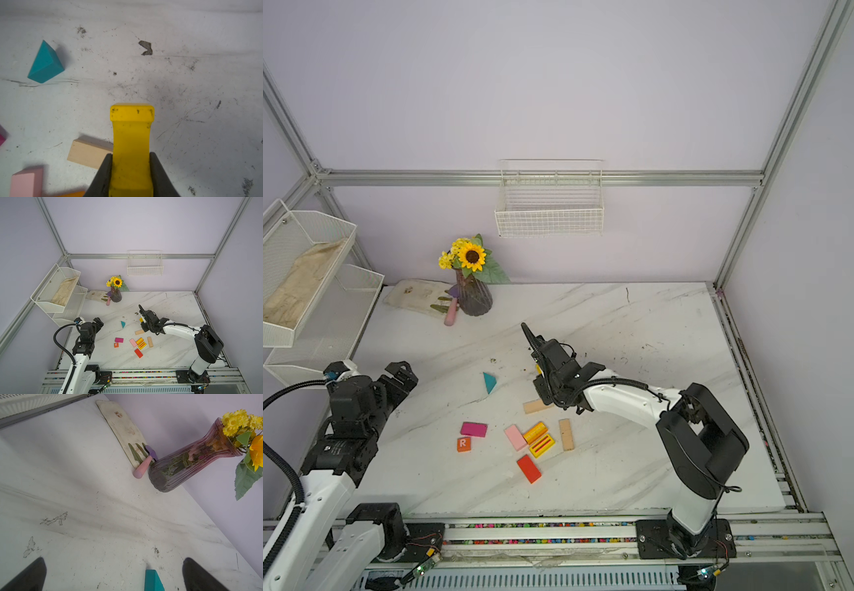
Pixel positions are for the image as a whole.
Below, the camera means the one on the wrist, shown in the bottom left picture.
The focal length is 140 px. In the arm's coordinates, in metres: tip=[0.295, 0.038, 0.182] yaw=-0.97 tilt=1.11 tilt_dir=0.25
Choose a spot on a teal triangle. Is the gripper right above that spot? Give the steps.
Teal triangle: pixel (153, 587)
Where the gripper would land: (54, 572)
Gap right in the picture ≈ 0.187 m
Gap up in the picture ≈ -0.025 m
Picture right, in the arm's axes = (cos(yaw), sin(yaw)) = (cos(-0.97), sin(-0.97)) = (0.565, -0.825)
Picture up, in the arm's axes = (-sin(yaw), cos(yaw)) = (0.825, 0.565)
Move = gap right × picture right + gap up × picture up = 0.187 × (0.565, -0.825) + (-0.025) × (0.825, 0.565) = (0.085, -0.168) m
Target = tip + move = (0.295, 0.038) + (0.085, -0.168) = (0.380, -0.130) m
Length of the move = √(0.085² + (-0.168)²) = 0.188 m
Lined up (within 0.02 m)? 0.188 ≥ 0.02, so no
